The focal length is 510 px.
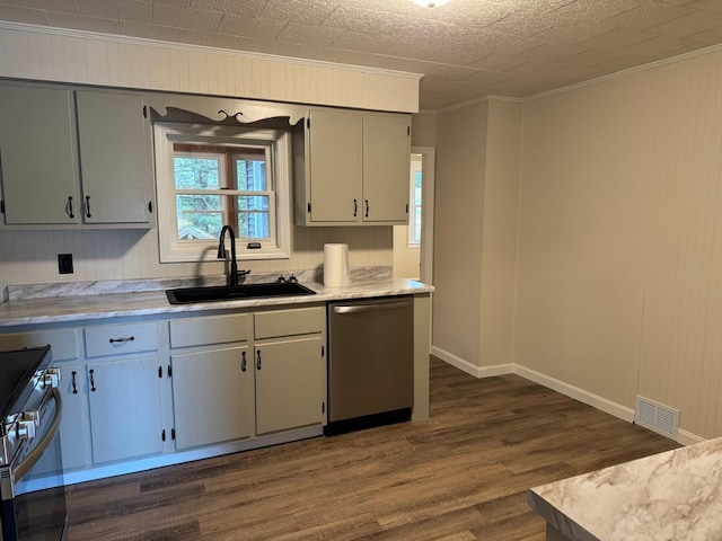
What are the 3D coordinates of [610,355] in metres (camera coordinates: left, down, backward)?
(-1.75, 0.60, -3.56)

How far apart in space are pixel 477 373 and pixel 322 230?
1.87 meters

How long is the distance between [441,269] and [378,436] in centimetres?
199

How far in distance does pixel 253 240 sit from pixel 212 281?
0.41m

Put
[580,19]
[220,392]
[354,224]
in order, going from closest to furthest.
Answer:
1. [580,19]
2. [220,392]
3. [354,224]

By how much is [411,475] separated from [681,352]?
182 centimetres

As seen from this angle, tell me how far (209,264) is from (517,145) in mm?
2656

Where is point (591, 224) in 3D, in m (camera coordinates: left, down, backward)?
(-1.66, -0.33, -3.65)

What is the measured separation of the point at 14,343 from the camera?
243 cm

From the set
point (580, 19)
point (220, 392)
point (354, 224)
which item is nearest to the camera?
point (580, 19)

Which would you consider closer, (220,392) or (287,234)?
(220,392)

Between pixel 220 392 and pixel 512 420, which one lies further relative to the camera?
pixel 512 420

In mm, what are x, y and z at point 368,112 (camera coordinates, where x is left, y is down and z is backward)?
(-49, -1055, -3381)

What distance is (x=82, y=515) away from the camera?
2395 mm

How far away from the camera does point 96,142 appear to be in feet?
9.09

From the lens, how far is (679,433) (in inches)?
123

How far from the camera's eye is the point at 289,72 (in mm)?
3129

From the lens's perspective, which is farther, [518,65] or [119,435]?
[518,65]

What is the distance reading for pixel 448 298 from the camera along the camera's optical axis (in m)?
4.71

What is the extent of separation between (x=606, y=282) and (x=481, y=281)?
100cm

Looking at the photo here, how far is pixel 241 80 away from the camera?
9.91ft

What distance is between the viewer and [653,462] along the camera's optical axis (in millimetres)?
1075

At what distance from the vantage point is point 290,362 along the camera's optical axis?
305 centimetres
